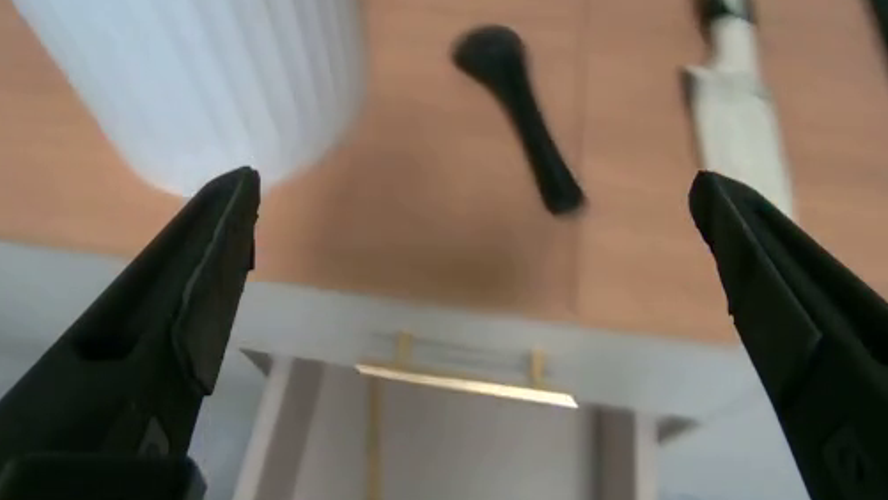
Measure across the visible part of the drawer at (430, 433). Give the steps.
True size ≈ 36.3 cm
Edge pixels: (253, 431), (657, 436)
Size in the image = √((657 - 253)² + (436 - 431)²) = 404 px
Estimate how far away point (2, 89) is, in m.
0.388
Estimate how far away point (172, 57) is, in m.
0.238
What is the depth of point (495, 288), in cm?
31.7
